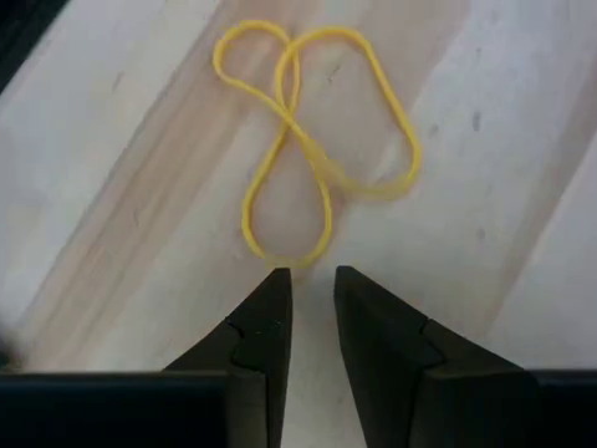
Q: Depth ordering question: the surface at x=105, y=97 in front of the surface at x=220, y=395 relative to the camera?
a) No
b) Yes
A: a
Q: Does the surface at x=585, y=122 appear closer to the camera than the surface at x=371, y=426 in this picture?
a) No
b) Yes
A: a
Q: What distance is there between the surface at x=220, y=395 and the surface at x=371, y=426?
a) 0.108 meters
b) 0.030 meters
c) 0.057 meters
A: c
